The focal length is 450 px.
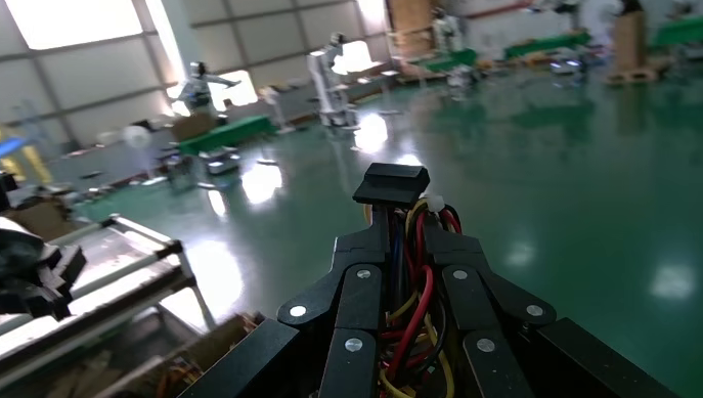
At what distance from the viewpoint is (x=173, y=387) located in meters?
0.597

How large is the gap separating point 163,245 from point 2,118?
6.942m

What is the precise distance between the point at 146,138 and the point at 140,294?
6206 mm

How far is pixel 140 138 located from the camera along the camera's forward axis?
22.476 ft

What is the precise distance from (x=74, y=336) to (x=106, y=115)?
728.7 cm

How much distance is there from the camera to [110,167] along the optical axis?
677.2 centimetres

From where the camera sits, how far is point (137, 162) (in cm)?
689.2

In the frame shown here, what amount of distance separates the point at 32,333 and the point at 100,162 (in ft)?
20.605

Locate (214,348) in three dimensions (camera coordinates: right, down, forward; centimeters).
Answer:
(-20.5, 22.4, 67.0)

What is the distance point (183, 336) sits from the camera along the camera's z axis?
1.748m

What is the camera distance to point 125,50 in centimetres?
761.4

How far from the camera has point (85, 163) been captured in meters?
6.642

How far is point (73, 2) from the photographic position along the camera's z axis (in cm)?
719.4

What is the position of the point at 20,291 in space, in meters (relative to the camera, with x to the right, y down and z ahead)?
(-0.348, 0.097, 0.481)

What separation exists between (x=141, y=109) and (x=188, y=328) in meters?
6.985

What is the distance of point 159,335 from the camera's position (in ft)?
5.937

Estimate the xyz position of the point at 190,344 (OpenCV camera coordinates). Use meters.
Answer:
(-0.234, 0.213, 0.655)
